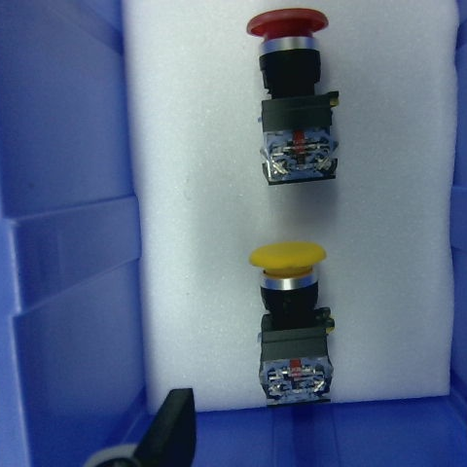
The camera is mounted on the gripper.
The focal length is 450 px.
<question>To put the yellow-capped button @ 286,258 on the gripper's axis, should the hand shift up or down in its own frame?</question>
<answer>up</answer>
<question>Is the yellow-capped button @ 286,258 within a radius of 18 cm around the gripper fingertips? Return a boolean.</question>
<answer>true</answer>
